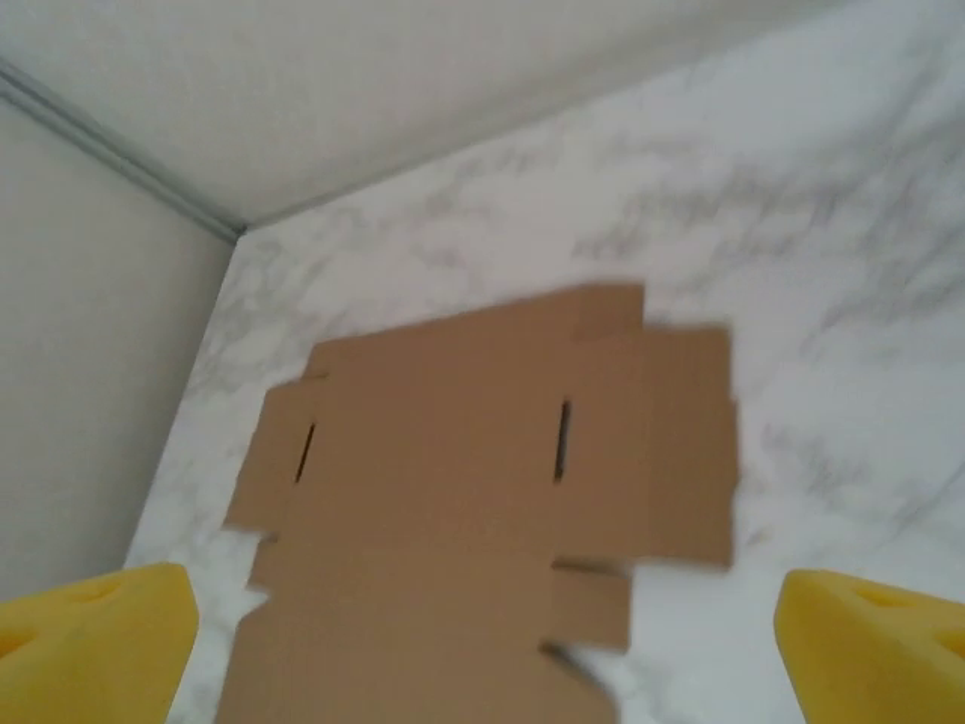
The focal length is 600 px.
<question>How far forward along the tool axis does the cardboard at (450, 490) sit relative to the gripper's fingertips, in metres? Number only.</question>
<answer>0.308</answer>
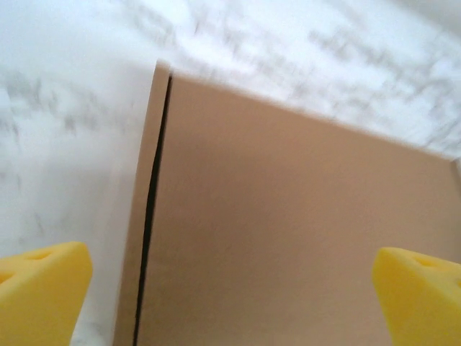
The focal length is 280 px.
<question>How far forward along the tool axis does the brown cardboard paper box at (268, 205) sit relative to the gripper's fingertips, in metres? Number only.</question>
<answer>0.097</answer>
